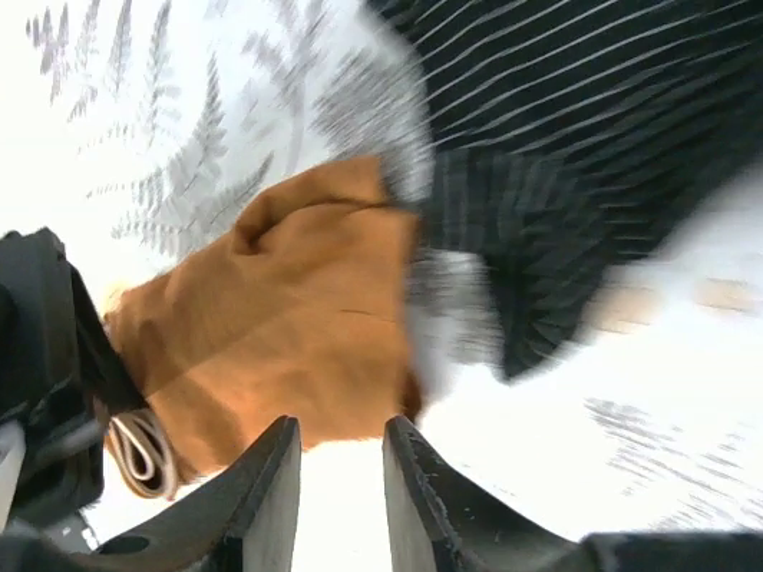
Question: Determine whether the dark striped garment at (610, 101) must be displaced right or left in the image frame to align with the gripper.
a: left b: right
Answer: a

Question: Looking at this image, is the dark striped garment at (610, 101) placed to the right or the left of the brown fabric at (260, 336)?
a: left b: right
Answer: b

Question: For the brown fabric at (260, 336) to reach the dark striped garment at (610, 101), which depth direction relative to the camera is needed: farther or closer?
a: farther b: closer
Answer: b

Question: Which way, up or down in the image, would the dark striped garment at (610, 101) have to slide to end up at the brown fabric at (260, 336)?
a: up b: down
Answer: b

